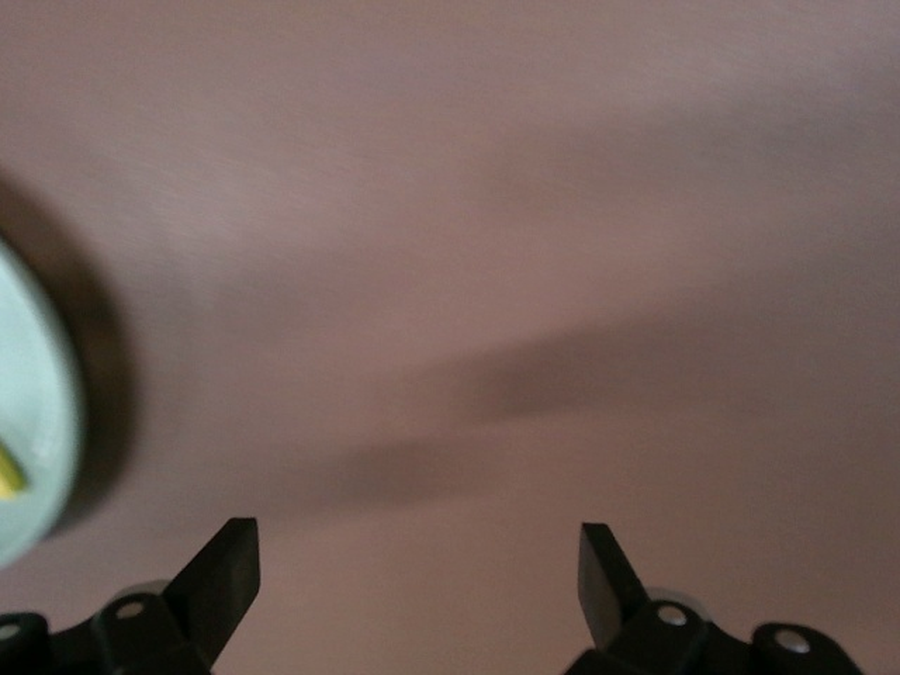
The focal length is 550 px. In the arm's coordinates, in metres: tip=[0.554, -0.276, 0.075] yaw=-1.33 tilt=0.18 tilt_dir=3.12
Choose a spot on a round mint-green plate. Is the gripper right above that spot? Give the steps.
Round mint-green plate: pixel (42, 397)
Spot straight below the gripper: (439, 436)
Gap right in the picture ≈ -0.170 m
Gap up in the picture ≈ 0.023 m
Picture right, in the arm's axes = (cos(yaw), sin(yaw)) = (cos(-1.33), sin(-1.33)) = (0.238, -0.971)
Picture up, in the arm's axes = (-sin(yaw), cos(yaw)) = (0.971, 0.238)
Move = gap right · picture right + gap up · picture up = -0.170 · (0.238, -0.971) + 0.023 · (0.971, 0.238) = (-0.018, 0.171) m
Goal = tip + move = (0.554, -0.276) + (-0.018, 0.171) = (0.536, -0.105) m
Length of the move = √((-0.018)² + 0.171²) = 0.172 m
Lined up (within 0.02 m)? 0.172 ≥ 0.02, so no
